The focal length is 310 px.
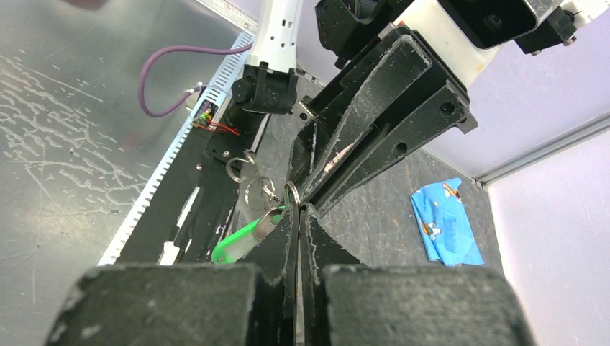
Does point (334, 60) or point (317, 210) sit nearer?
point (317, 210)

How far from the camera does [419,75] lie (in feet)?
0.533

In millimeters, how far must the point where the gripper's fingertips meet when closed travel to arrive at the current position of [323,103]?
96

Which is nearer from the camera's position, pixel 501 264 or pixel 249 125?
pixel 249 125

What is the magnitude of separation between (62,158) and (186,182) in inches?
6.14

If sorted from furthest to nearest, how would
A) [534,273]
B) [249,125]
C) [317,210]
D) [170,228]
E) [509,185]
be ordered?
[509,185] → [534,273] → [249,125] → [170,228] → [317,210]

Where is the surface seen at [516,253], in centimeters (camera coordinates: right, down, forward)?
(56.4, 20.9, 81.4)

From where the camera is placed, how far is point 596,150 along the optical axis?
0.756 m

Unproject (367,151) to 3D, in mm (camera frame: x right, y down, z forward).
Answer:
(36, -13, 174)

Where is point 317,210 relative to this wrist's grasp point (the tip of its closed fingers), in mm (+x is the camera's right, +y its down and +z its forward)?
(9, 3, 18)

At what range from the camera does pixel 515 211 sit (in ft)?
2.849

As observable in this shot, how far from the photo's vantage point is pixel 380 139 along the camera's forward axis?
17.5cm

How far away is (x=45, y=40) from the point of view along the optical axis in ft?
1.509

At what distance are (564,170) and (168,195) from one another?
943 mm

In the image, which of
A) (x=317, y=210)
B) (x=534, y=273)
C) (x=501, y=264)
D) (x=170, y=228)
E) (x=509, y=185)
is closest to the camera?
(x=317, y=210)

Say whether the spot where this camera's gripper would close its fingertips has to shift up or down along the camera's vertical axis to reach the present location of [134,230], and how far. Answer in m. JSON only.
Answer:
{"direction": "down", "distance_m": 0.057}

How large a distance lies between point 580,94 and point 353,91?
2.738ft

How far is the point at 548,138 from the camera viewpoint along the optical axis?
841 mm

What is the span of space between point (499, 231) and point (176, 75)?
0.909 m

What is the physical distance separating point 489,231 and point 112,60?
3.146ft

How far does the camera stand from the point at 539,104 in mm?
769

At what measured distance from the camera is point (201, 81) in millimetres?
577

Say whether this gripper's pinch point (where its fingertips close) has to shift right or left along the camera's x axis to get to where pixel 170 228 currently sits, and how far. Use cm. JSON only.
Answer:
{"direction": "left", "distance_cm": 18.2}

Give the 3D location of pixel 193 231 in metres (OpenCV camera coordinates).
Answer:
(-0.158, 0.082, 0.445)

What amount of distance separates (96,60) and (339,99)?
0.476 meters

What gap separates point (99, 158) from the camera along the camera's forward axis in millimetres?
424

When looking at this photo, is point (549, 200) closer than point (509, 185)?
Yes
